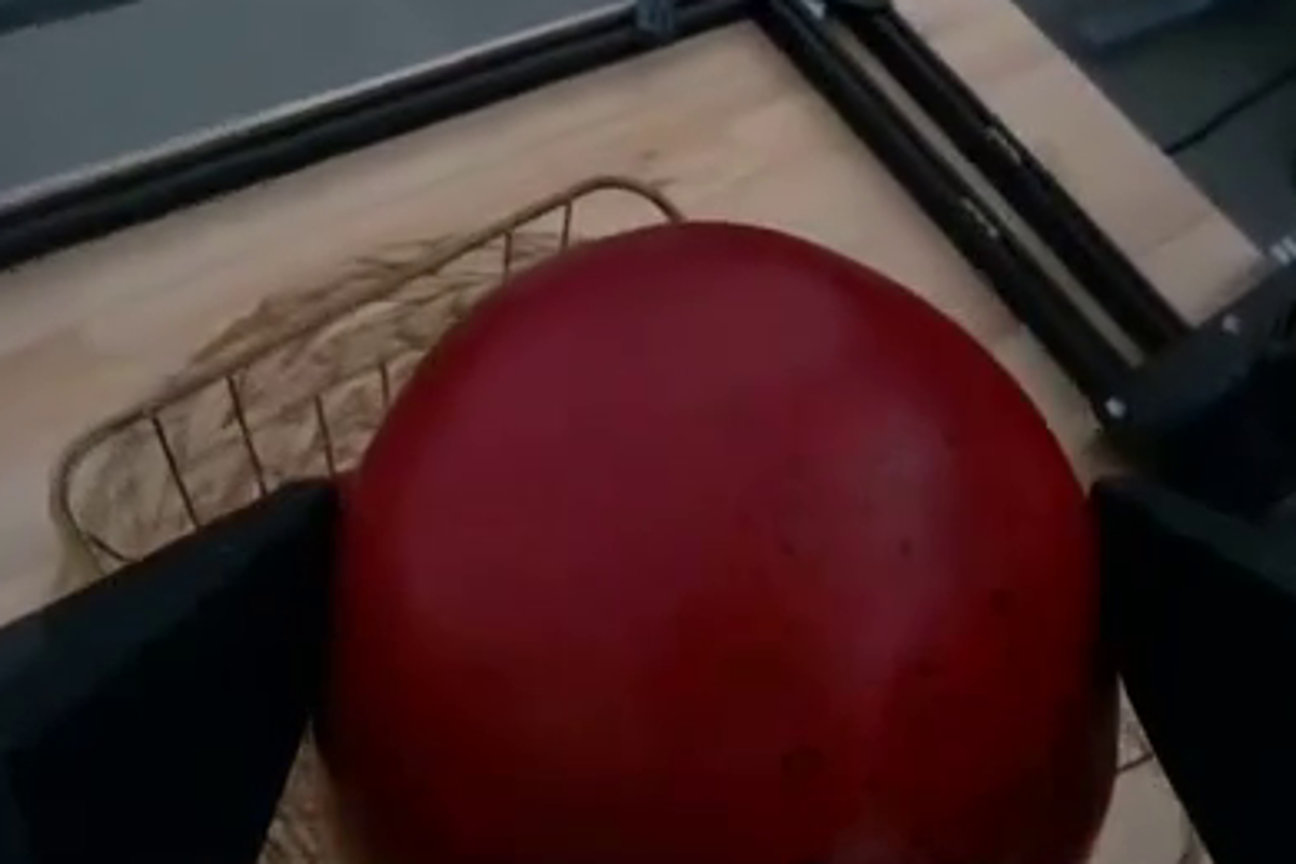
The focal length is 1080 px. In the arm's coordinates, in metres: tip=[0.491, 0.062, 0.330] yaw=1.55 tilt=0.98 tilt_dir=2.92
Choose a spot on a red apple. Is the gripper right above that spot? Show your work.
Red apple: at (702, 583)
Where the gripper would land: (727, 532)
Gap right in the picture: about -0.013 m
Gap up in the picture: about -0.015 m
Picture right, in the arm's axes = (cos(yaw), sin(yaw)) = (cos(1.55), sin(1.55)) = (0.021, 1.000)
Picture up, in the arm's axes = (-sin(yaw), cos(yaw)) = (-1.000, 0.021)
Move = gap right * picture right + gap up * picture up = -0.013 * (0.021, 1.000) + (-0.015) * (-1.000, 0.021) = (0.015, -0.013) m
Target = tip + move = (0.491, 0.062) + (0.015, -0.013) = (0.506, 0.049) m
Length of the move = sqrt(0.015^2 + (-0.013)^2) = 0.01985 m
Lined up (within 0.02 m)? 0.01985 < 0.02, so yes
